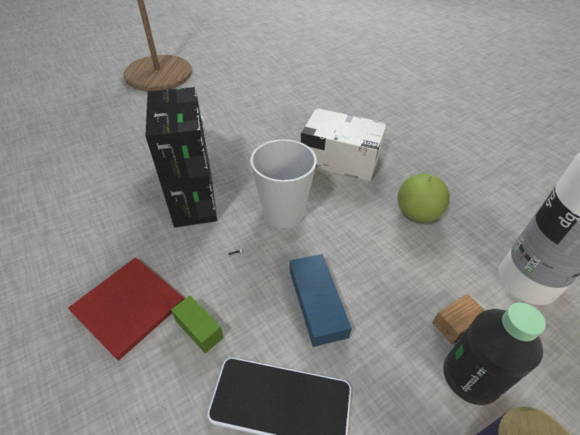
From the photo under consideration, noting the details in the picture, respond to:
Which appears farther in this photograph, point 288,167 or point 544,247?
point 288,167

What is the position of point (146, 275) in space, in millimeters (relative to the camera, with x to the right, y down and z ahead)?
(-186, 75, 503)

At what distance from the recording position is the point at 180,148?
47.3 cm

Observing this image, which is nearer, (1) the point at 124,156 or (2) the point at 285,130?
(1) the point at 124,156

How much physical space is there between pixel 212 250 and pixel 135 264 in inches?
3.98

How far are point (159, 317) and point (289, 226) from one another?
0.708 ft

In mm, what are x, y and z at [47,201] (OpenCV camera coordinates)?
(-374, -24, 603)

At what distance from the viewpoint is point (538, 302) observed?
0.49 meters

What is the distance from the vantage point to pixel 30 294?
493 millimetres

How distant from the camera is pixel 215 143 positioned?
2.319 ft

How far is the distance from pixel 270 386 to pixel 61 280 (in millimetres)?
307

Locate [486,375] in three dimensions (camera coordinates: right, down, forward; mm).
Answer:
(183, 147, 365)

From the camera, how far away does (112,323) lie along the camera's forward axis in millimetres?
458

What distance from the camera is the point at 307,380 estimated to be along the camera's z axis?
1.368 feet

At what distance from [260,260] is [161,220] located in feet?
0.55

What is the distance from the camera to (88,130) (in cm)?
73.0

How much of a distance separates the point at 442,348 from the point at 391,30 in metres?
0.90

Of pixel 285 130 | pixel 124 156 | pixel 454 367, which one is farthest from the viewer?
pixel 285 130

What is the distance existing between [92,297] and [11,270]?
134 millimetres

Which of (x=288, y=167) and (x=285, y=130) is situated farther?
(x=285, y=130)

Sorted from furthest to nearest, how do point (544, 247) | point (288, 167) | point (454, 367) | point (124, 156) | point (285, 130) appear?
point (285, 130) → point (124, 156) → point (288, 167) → point (544, 247) → point (454, 367)

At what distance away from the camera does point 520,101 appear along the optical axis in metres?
0.82

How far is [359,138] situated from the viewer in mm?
614
